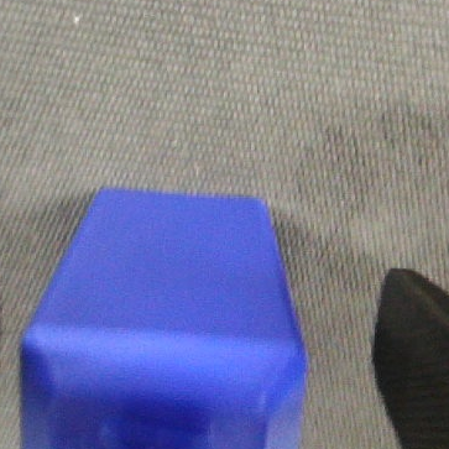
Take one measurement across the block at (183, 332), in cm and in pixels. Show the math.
Physical span: about 4.4 cm
Edges: (25, 332), (299, 332)
Apparent span = 299 - 25 = 274 px
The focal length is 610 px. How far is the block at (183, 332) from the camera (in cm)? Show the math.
Depth = focal length * physical span / apparent span = 610 * 4.4 / 274 = 9.8 cm
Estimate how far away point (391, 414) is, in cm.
11.6
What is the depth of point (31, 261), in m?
0.175
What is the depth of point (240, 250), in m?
0.130
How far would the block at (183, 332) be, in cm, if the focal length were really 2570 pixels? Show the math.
Depth = focal length * physical span / apparent span = 2570 * 4.4 / 274 = 41.3 cm
